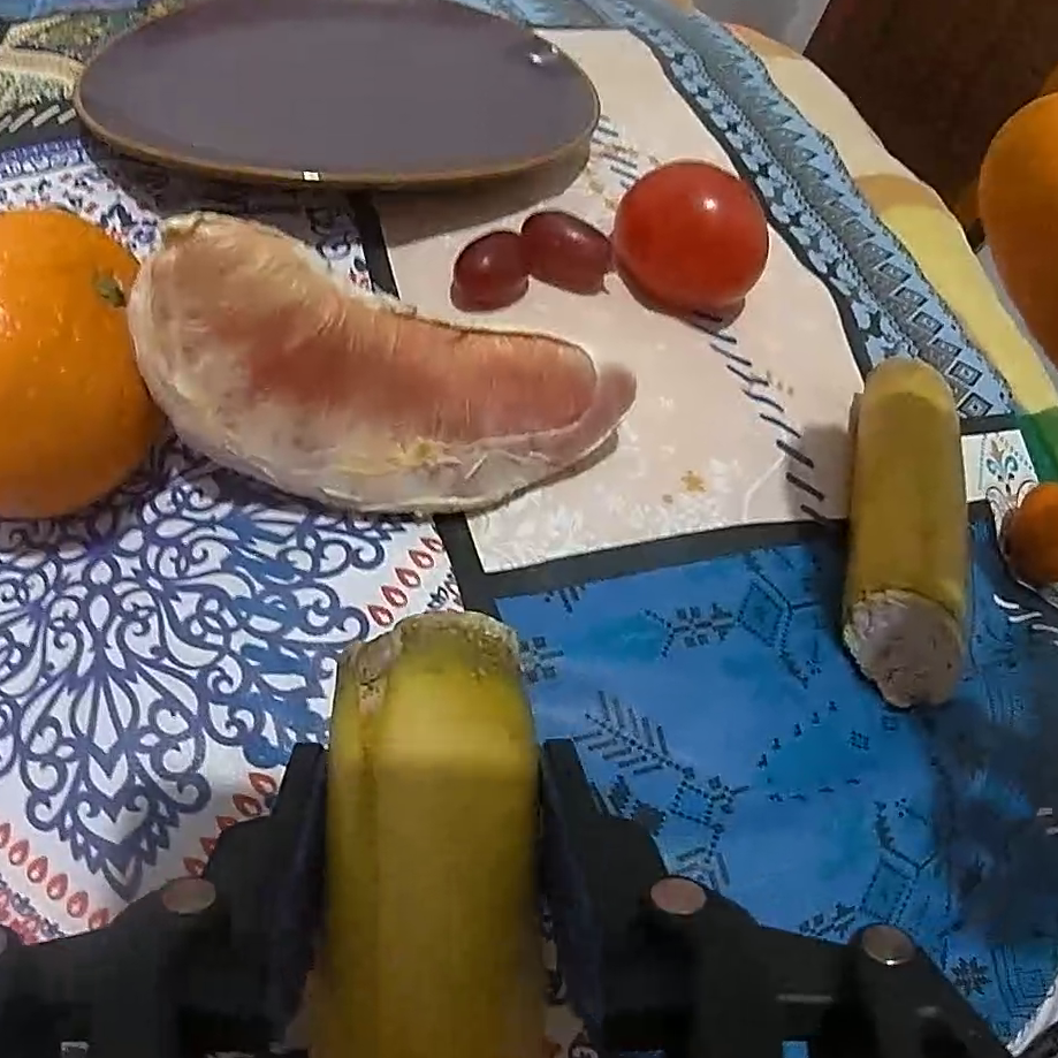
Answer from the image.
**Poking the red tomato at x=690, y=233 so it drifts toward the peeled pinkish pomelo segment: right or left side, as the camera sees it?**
right

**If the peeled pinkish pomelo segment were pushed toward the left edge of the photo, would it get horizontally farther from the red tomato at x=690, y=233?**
yes

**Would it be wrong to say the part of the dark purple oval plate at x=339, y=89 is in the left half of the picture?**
no

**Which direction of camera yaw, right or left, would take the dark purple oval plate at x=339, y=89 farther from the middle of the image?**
right

